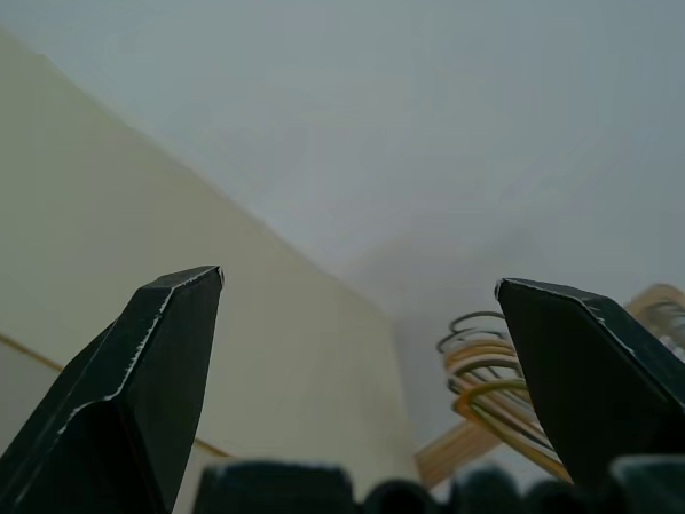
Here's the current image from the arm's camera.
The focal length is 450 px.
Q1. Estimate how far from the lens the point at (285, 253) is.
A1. 0.624m

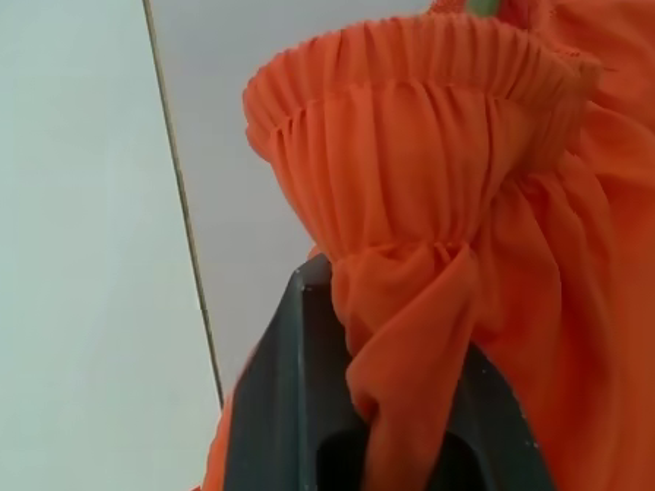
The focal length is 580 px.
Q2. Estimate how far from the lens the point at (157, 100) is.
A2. 0.402m

